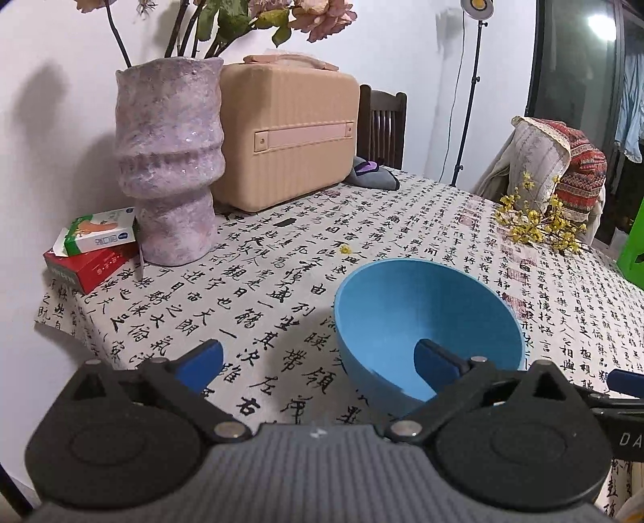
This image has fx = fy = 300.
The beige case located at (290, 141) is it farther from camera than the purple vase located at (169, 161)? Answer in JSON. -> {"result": true}
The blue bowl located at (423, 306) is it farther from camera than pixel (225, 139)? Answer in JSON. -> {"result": false}
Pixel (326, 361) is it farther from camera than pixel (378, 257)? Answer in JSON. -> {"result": false}
